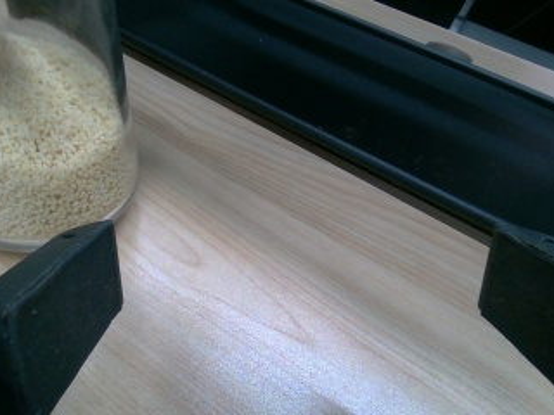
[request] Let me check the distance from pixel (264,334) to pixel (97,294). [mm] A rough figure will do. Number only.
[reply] 66
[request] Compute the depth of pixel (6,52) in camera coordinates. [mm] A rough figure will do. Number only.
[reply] 112
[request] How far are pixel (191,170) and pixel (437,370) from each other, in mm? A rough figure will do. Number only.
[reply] 132
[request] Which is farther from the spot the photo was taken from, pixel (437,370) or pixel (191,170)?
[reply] pixel (191,170)
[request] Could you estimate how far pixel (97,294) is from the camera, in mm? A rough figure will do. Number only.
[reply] 81
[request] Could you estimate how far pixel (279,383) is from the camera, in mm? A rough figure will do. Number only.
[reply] 120
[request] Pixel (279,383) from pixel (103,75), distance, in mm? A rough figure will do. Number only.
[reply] 119
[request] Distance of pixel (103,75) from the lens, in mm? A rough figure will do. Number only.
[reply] 128
